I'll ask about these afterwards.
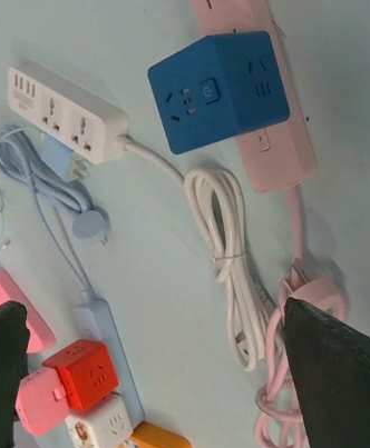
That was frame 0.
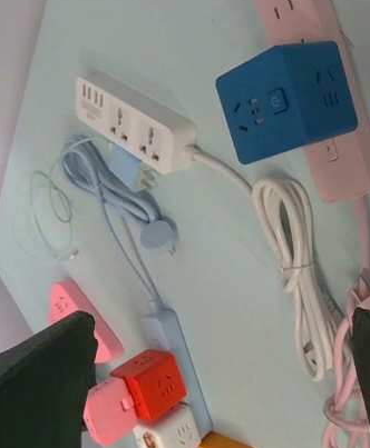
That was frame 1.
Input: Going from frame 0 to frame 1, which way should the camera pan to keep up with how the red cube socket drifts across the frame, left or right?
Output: right
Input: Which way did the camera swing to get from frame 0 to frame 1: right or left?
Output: left
